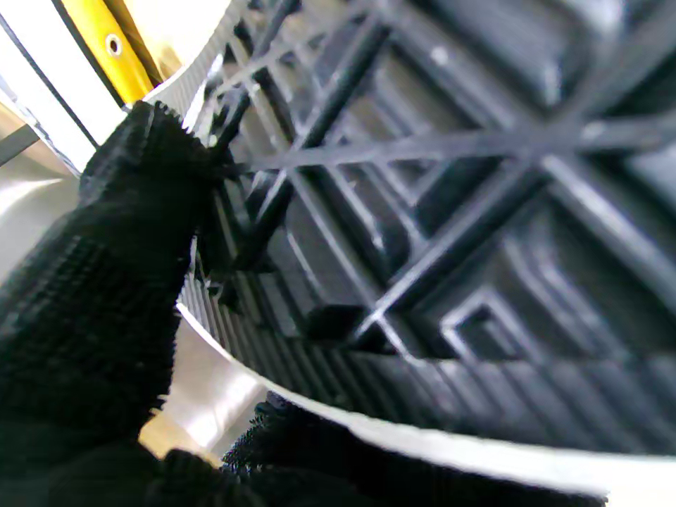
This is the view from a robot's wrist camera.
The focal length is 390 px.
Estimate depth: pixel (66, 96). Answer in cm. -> That's 16.0 centimeters.
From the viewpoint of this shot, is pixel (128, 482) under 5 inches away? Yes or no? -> yes
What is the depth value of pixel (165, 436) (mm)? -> 419 millimeters from the camera.
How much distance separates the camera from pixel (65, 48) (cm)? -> 14.8 centimeters.
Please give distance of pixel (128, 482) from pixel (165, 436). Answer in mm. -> Close to 442 millimeters.
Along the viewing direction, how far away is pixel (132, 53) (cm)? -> 16.9 centimeters from the camera.
